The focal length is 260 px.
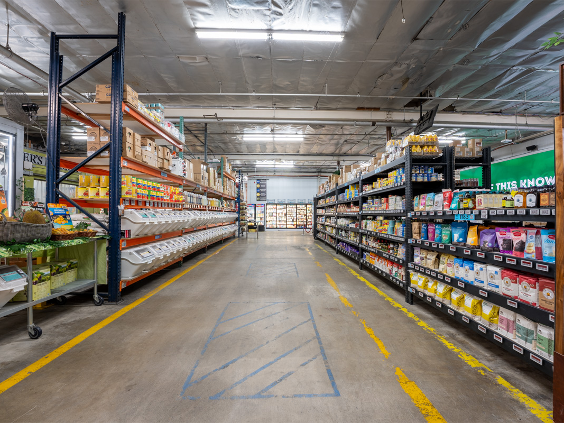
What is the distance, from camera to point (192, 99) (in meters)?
8.93

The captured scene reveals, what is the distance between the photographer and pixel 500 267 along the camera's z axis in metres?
2.49

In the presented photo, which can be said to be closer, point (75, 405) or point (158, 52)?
point (75, 405)

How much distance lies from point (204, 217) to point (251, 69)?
432 centimetres

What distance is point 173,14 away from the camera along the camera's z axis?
5.05 meters

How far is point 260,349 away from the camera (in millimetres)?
2634

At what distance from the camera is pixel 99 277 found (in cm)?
407

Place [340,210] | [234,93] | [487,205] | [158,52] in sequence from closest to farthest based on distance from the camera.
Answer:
[487,205]
[158,52]
[234,93]
[340,210]

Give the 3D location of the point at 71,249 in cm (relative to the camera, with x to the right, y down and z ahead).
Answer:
(-328, 59, 410)

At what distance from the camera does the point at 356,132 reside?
11862 millimetres

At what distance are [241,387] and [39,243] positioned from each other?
2.62 meters

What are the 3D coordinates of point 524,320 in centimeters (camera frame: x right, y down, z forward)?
(204, 92, 213)

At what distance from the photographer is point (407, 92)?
830 cm

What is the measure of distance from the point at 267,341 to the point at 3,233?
2.74 metres

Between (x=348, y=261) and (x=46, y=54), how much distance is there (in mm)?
9714

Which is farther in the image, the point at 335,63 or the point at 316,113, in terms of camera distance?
the point at 316,113

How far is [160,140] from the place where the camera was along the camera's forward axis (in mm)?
6458

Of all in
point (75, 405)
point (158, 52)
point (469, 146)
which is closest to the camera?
point (75, 405)

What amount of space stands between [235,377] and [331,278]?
3715 mm

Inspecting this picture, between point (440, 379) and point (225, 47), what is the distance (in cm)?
707

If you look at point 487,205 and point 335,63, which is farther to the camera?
point 335,63

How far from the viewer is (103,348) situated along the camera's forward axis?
2.67 metres

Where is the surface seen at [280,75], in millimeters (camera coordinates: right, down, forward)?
(-37, -3831, 7272)
